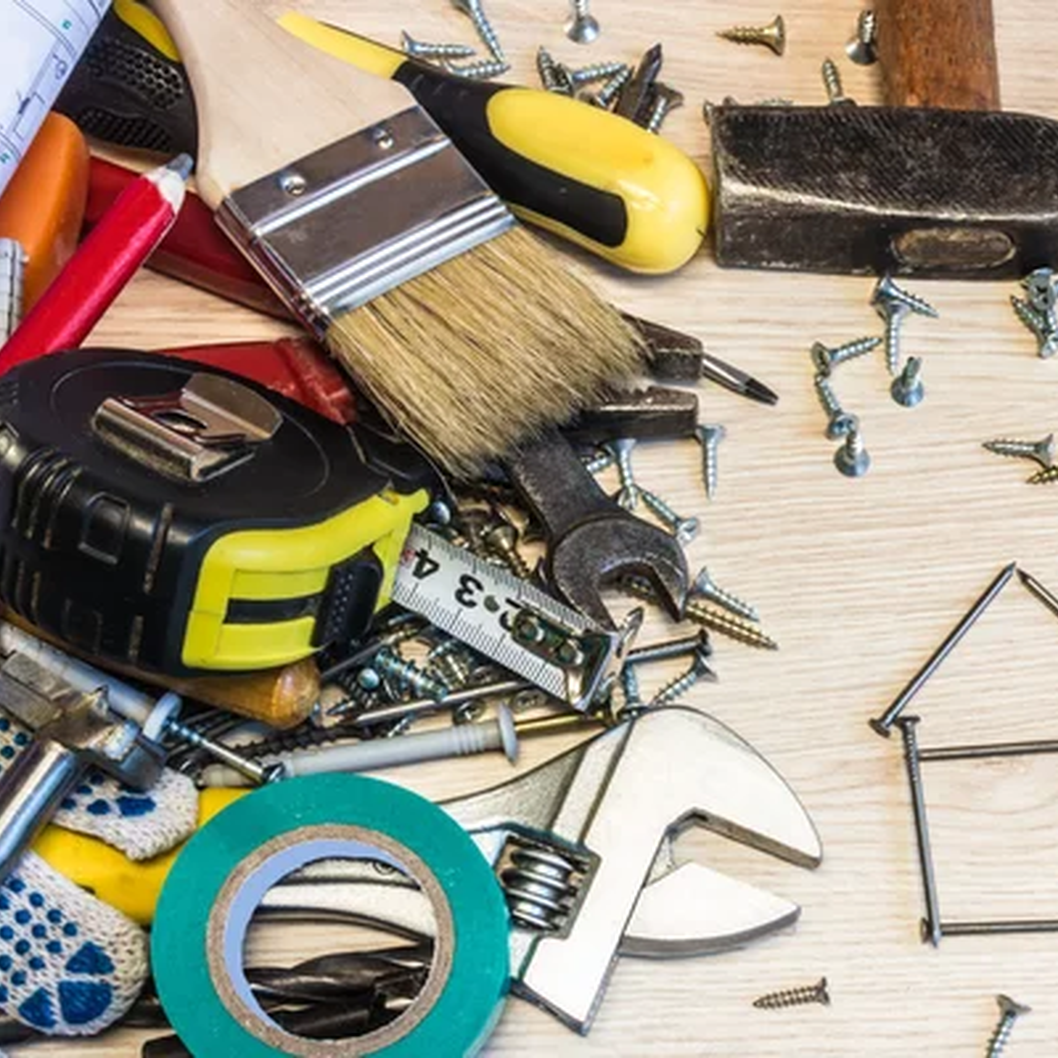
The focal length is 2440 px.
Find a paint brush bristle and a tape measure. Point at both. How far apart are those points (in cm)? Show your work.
Paint brush bristle: at (485, 350), depth ≈ 47.4 cm
Tape measure: at (178, 514), depth ≈ 42.8 cm
Difference across the image ≈ 5.9 cm
Depth difference = 47.4 − 42.8 = 4.6 cm
Total distance = √(difference across the image² + depth difference²) = √(5.9² + 4.6²) = 7.5 cm
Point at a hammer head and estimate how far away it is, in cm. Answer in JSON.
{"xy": [950, 191], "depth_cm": 49.8}
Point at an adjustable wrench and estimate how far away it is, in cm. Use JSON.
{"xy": [604, 858], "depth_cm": 47.1}
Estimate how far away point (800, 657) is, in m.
0.495
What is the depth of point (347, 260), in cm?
47.3
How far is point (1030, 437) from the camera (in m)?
0.512
